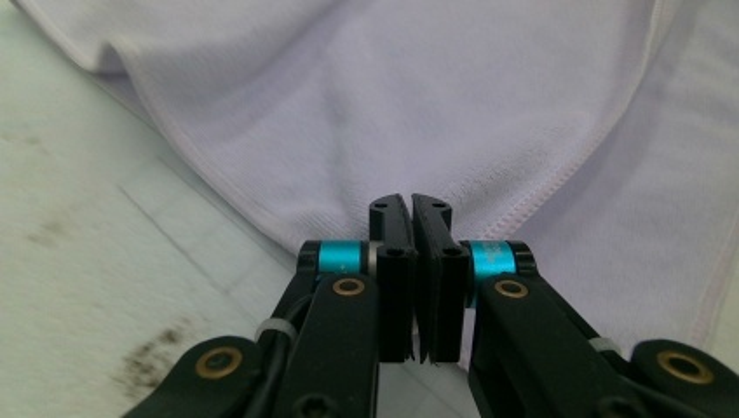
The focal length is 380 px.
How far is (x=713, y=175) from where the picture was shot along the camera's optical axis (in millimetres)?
158

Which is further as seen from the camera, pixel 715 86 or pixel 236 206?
pixel 715 86

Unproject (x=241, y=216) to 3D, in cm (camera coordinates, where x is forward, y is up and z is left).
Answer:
(14.3, -0.3, 4.9)

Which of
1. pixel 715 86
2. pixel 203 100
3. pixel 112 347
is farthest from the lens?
pixel 715 86

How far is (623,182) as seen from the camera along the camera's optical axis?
6.13 inches

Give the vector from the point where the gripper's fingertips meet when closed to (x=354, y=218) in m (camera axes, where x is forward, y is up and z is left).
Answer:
(0.020, 0.004, 0.015)

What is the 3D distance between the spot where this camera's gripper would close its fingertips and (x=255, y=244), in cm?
5.7

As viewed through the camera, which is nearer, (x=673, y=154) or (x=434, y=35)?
(x=673, y=154)

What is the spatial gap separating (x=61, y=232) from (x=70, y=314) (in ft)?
0.118

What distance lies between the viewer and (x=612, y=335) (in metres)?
0.122

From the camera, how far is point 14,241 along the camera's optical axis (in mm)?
141

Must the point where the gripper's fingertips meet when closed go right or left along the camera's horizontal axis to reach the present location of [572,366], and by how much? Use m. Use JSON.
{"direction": "right", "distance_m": 0.019}

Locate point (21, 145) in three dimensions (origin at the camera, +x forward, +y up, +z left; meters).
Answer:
(0.168, 0.029, 0.156)

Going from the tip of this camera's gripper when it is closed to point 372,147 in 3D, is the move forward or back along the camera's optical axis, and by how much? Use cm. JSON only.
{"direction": "forward", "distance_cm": 4.7}

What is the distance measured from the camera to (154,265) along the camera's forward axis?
0.136m

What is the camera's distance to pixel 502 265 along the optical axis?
8.1 centimetres

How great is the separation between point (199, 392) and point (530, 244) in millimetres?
112

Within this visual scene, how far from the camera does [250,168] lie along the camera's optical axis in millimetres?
155

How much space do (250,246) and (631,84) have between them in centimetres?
19.3

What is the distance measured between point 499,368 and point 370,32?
0.174 m

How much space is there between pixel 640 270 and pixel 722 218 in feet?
0.151

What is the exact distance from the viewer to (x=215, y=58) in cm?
16.8

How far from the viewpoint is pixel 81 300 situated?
129mm

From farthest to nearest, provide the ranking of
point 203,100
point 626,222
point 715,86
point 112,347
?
point 715,86 > point 203,100 > point 626,222 > point 112,347

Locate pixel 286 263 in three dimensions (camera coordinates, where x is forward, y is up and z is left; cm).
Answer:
(13.1, -1.9, 2.9)

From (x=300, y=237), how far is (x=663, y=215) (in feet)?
0.459

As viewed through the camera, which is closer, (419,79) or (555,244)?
(555,244)
